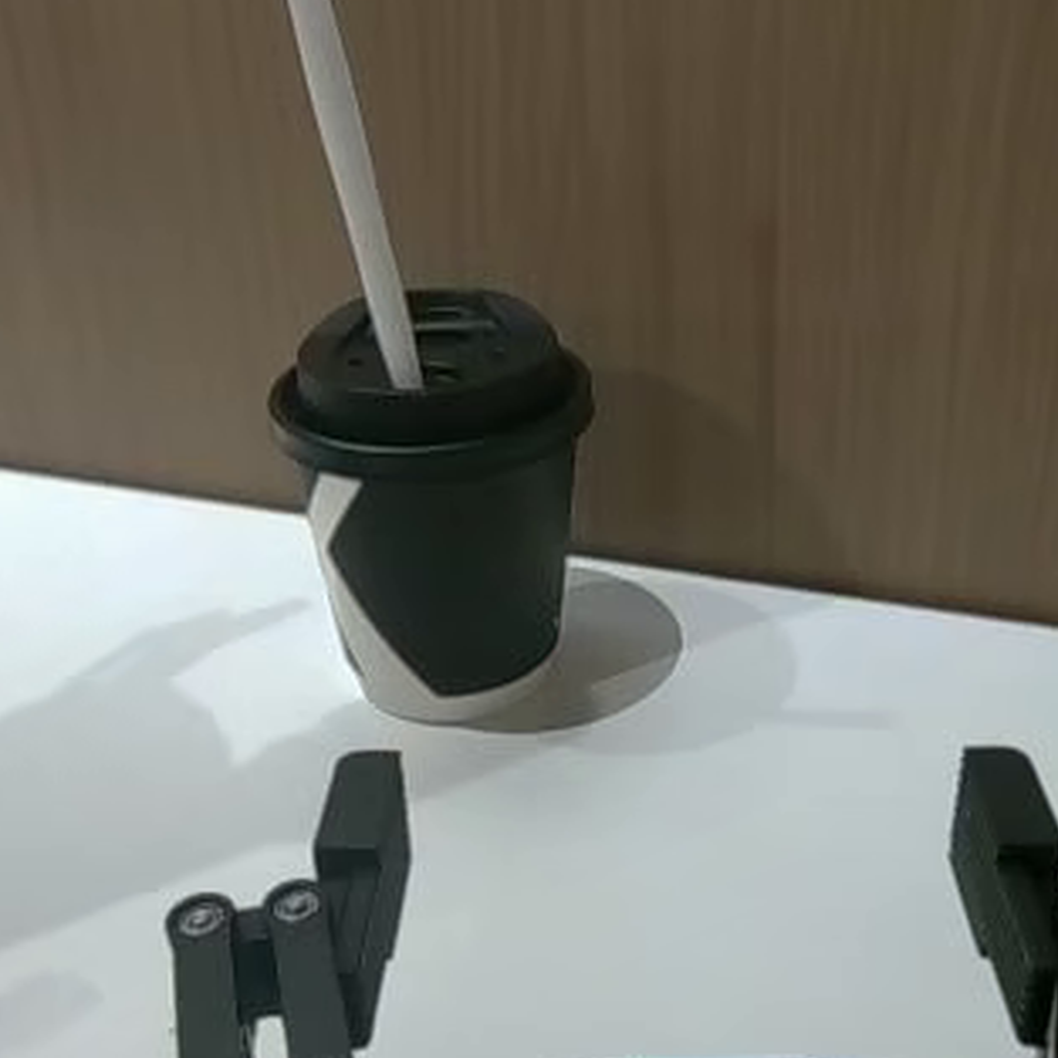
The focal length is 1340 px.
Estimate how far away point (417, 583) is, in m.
0.36
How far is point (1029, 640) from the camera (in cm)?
42.2
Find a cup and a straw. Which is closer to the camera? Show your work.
Cup: pixel (444, 481), depth ~ 33.9 cm
Straw: pixel (326, 59), depth ~ 29.7 cm
Compare the depths: 29.7 < 33.9
Closer: straw
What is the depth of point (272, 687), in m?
0.41
